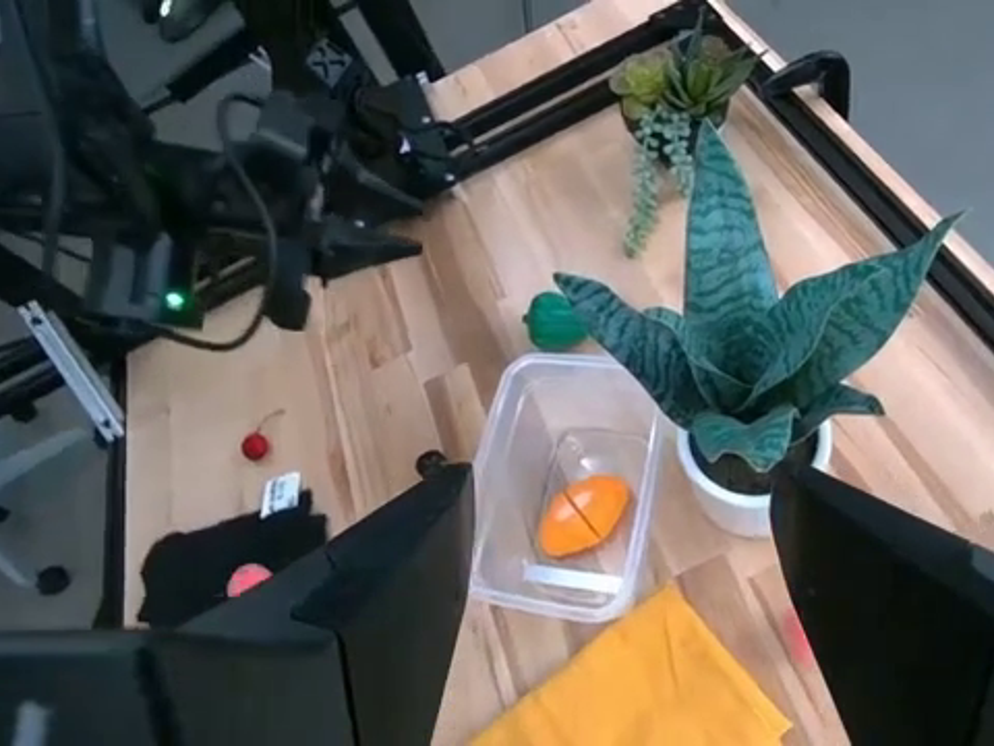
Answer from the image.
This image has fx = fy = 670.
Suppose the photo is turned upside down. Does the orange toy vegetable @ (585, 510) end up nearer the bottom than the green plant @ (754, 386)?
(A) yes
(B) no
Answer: B
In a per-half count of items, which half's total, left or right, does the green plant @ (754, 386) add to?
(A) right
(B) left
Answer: A
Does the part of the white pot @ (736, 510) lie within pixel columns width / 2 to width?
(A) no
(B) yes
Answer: B
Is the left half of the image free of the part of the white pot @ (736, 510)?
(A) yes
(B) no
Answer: A
